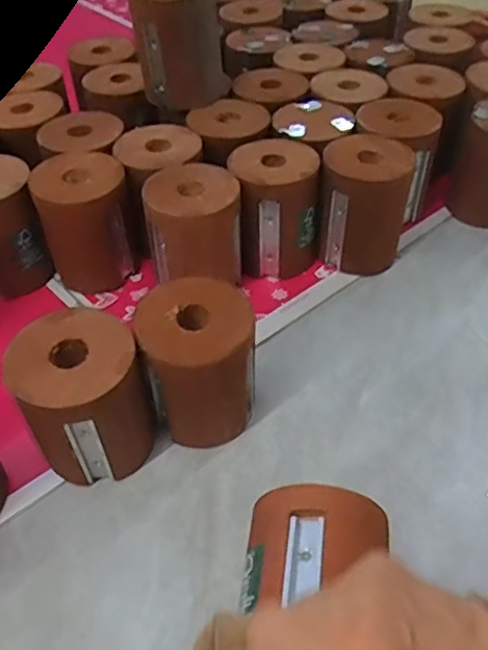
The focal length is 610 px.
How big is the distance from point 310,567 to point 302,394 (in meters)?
0.18

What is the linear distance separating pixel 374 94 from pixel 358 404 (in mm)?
334

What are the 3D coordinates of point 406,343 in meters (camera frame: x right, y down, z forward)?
(0.139, 0.016, 0.519)

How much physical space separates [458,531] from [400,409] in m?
0.10

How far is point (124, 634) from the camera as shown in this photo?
1.149 feet

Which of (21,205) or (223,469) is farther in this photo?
(21,205)

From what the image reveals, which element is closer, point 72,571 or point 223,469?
point 72,571

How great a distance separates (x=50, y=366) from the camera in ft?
1.20

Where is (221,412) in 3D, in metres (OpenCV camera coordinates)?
(-0.016, 0.060, 0.411)

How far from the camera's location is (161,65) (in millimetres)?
581

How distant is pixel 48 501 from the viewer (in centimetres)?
41.7

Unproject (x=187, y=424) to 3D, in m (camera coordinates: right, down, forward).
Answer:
(-0.039, 0.070, 0.419)

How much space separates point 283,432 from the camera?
0.45 meters

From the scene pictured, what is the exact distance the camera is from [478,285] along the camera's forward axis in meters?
0.56

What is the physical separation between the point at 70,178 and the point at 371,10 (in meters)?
0.49

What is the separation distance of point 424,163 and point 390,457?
0.30 meters

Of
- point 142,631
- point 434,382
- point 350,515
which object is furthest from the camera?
point 434,382

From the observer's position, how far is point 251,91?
64.1 centimetres

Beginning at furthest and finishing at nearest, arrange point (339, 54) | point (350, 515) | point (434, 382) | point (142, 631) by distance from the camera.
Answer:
point (339, 54) → point (434, 382) → point (142, 631) → point (350, 515)

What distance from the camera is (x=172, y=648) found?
0.34m

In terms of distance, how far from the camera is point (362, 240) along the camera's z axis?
0.55 meters

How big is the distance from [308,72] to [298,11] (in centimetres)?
18.8
